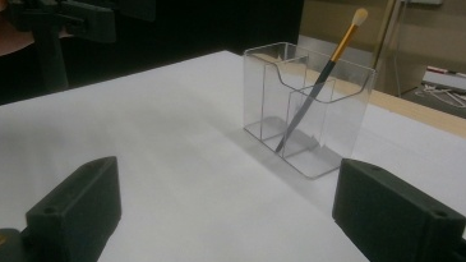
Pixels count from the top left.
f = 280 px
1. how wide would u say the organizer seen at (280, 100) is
13 centimetres.
